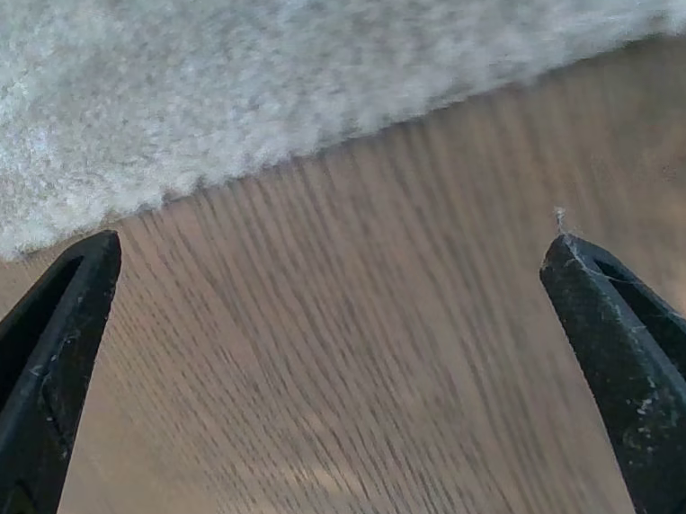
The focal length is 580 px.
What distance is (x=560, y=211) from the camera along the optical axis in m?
0.147

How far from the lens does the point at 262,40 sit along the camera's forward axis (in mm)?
153

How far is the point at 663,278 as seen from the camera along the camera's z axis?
14.5 centimetres

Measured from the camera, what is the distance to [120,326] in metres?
0.218

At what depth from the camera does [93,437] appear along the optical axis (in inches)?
9.65
